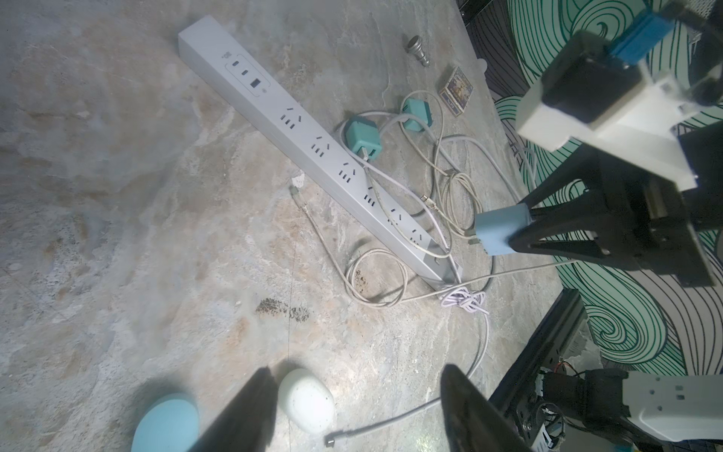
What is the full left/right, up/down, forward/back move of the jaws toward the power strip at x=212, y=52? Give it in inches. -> Left 5.8 inches, up 4.9 inches, forward 9.7 inches.
